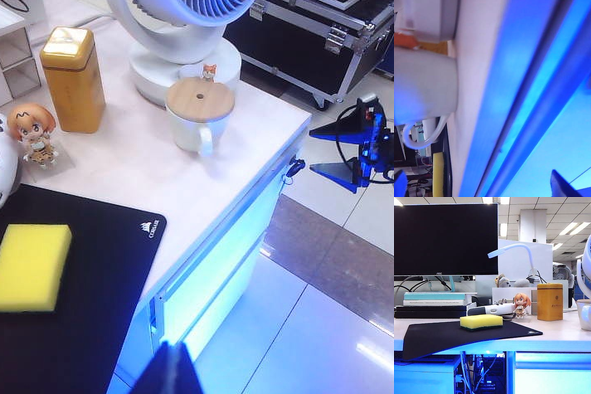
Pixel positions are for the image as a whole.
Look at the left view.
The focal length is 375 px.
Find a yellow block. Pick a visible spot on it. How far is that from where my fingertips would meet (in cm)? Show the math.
Where the fingertips would meet: pixel (173, 348), depth ≈ 9.5 cm
Yellow block: pixel (27, 267), depth ≈ 41.5 cm
Ahead = object depth - fingertip depth = 41.5 - 9.5 = 32.0 cm
Right of the fingertips ≈ -19.1 cm
Down from the fingertips ≈ 3.9 cm
Total distance = √(ahead² + right² + down²) = √(32.0² + (-19.1)² + 3.9²) = 37.5 cm
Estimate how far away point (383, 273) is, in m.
1.348
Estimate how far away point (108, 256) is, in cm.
46.9
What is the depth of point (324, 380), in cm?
110.2
